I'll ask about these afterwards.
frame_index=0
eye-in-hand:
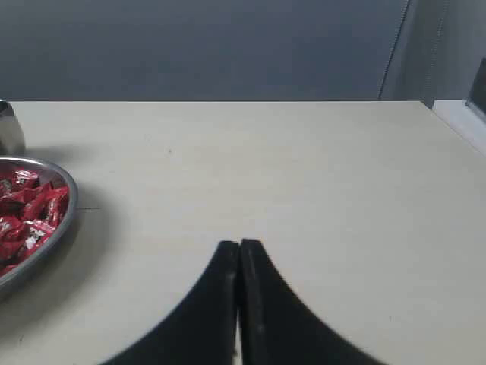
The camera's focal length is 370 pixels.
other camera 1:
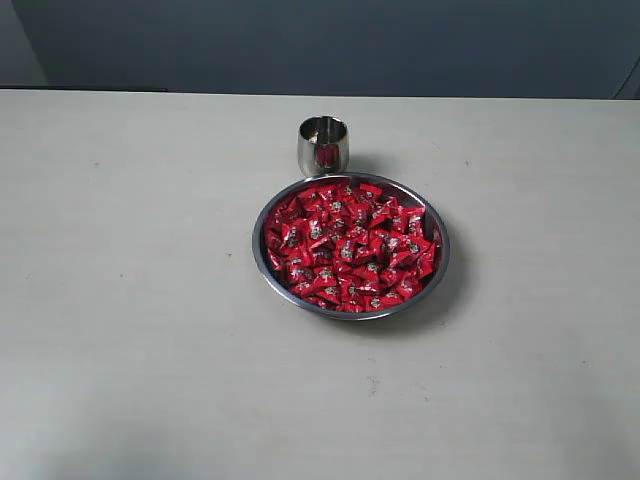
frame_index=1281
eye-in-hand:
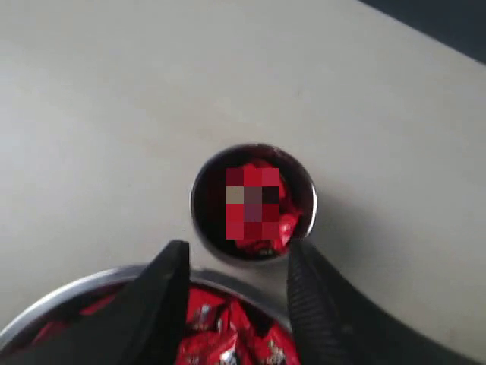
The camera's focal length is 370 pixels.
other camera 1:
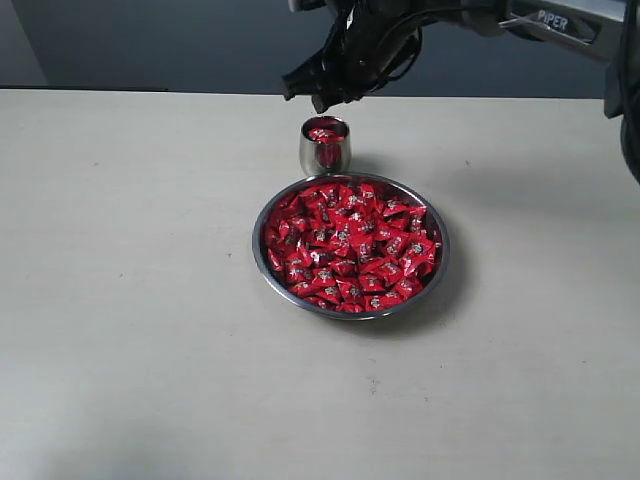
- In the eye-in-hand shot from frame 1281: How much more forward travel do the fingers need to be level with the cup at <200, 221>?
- ~2.8 inches
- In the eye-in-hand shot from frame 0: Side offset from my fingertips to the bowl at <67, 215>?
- left by 6.4 inches
